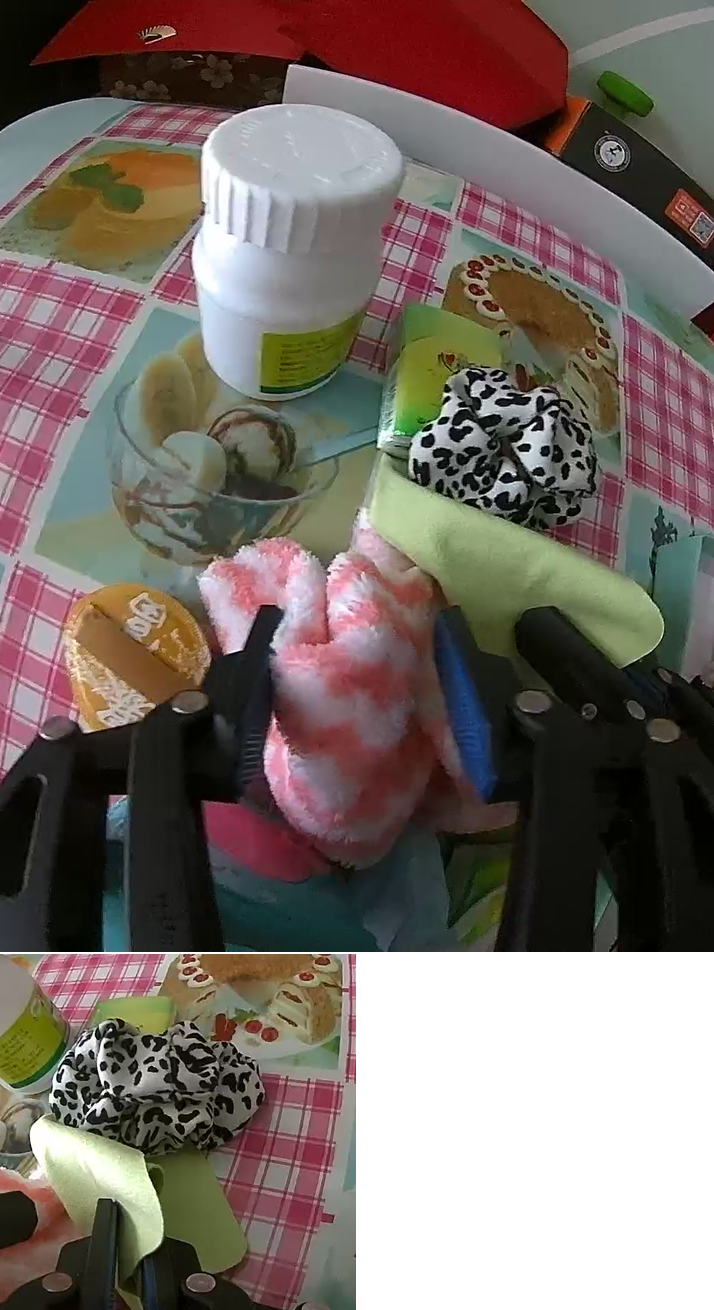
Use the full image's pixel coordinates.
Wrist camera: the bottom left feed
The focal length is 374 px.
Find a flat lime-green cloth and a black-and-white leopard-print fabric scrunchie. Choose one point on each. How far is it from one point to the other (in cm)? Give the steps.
Flat lime-green cloth: at (110, 1175), depth ≈ 11.5 cm
Black-and-white leopard-print fabric scrunchie: at (152, 1084), depth ≈ 13.2 cm
Gap across the image ≈ 3.3 cm
Depth gap = 13.2 − 11.5 = 1.7 cm
Distance = √(gap across the image² + depth gap²) = √(3.3² + 1.7²) = 3.7 cm
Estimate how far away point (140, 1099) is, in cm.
13.6
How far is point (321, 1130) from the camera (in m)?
0.140
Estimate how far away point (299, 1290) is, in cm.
11.2
